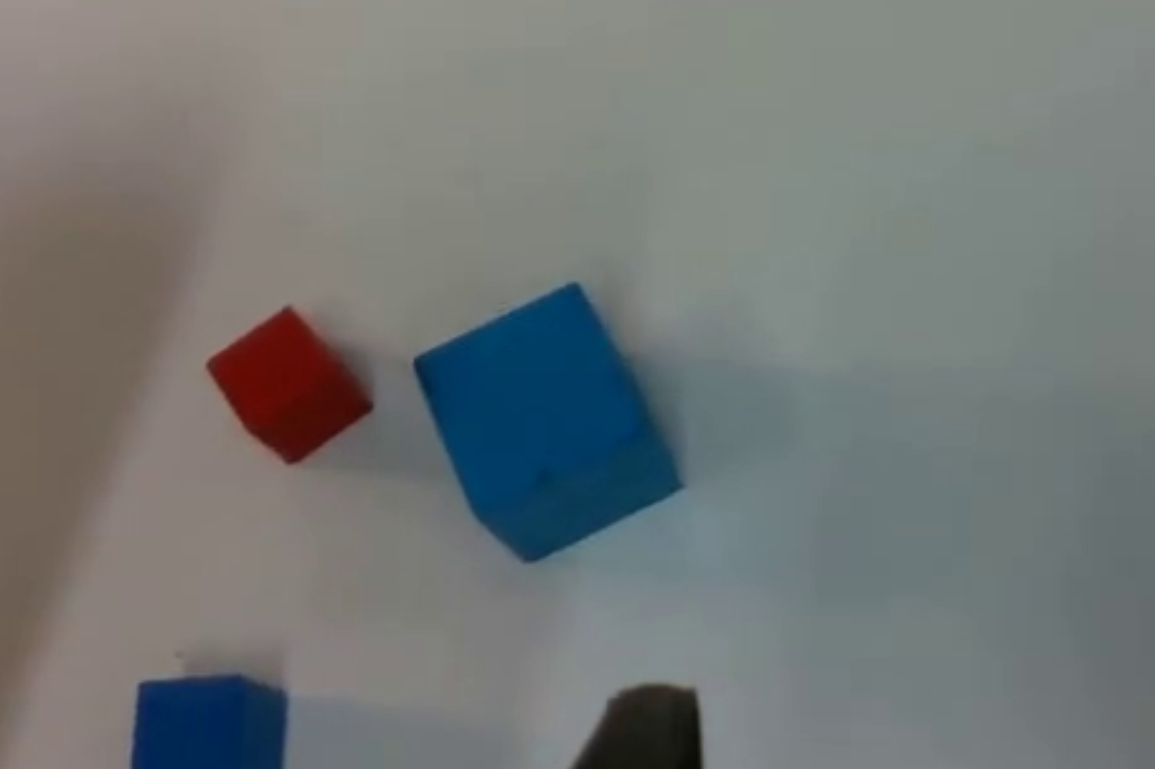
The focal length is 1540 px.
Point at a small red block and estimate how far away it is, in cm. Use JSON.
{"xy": [288, 384], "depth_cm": 43.6}
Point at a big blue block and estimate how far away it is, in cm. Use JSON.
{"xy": [544, 420], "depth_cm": 39.9}
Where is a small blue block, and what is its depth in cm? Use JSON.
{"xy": [206, 737], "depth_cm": 39.9}
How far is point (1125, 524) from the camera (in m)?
0.419
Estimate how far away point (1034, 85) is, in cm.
47.8
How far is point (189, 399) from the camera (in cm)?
47.0
